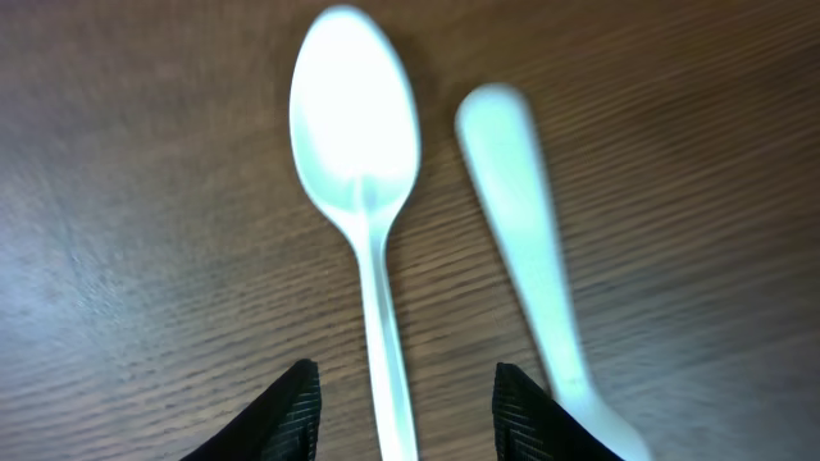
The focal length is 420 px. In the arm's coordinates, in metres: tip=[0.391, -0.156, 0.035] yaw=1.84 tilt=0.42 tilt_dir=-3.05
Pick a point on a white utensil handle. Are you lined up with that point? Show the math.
White utensil handle: at (388, 378)
Spot straight below the gripper: (395, 332)
Gap right in the image ≈ -0.002 m
Gap up in the image ≈ -0.015 m
Image right, in the arm's axes = (cos(yaw), sin(yaw)) = (cos(1.84), sin(1.84)) = (-0.266, 0.964)
Image up, in the arm's axes = (-sin(yaw), cos(yaw)) = (-0.964, -0.266)
Move = gap right × image right + gap up × image up = -0.002 × (-0.266, 0.964) + (-0.015) × (-0.964, -0.266) = (0.015, 0.002) m
New position = tip + move = (0.391, -0.156) + (0.015, 0.002) = (0.406, -0.154) m
Length of the move = √(0.015² + 0.002²) = 0.015 m
Lined up (within 0.02 m)? 0.015 < 0.02, so yes
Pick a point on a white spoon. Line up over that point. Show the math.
White spoon: at (493, 121)
Spot straight below the gripper: (395, 332)
Gap right in the image ≈ 0.030 m
Gap up in the image ≈ 0.068 m
Image right, in the arm's axes = (cos(yaw), sin(yaw)) = (cos(1.84), sin(1.84)) = (-0.266, 0.964)
Image up, in the arm's axes = (-sin(yaw), cos(yaw)) = (-0.964, -0.266)
Move = gap right × image right + gap up × image up = 0.030 × (-0.266, 0.964) + 0.068 × (-0.964, -0.266) = (-0.074, 0.011) m
New position = tip + move = (0.391, -0.156) + (-0.074, 0.011) = (0.317, -0.145) m
Length of the move = √((-0.074)² + 0.011²) = 0.075 m
Lined up before the move (within 0.02 m)? 0.075 ≥ 0.02, so no
